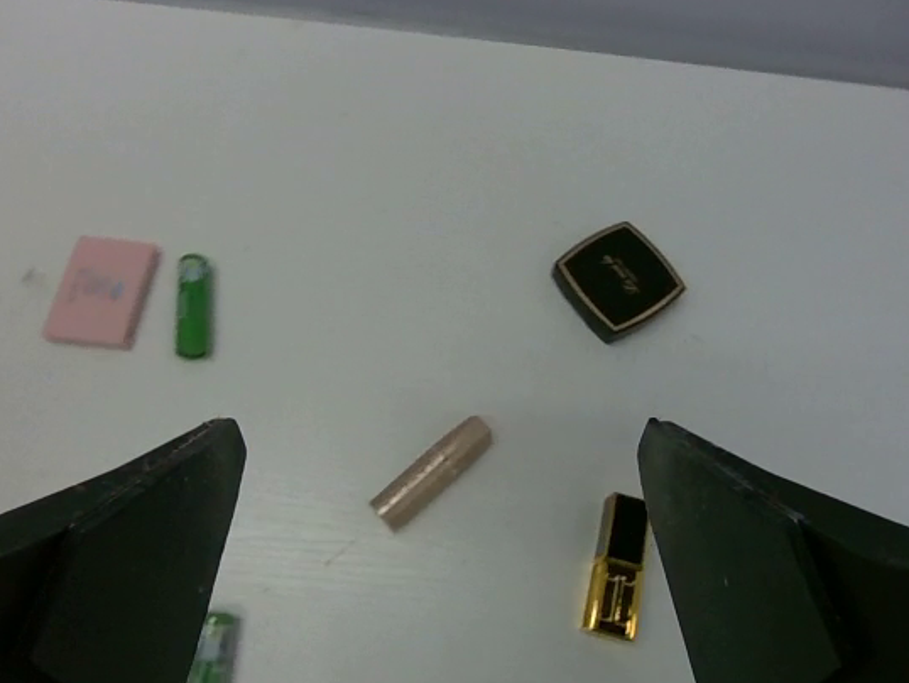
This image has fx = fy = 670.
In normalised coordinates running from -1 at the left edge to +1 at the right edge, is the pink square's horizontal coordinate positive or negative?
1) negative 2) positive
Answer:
1
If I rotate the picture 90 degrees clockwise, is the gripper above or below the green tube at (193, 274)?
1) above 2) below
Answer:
2
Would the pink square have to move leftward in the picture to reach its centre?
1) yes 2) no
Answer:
2
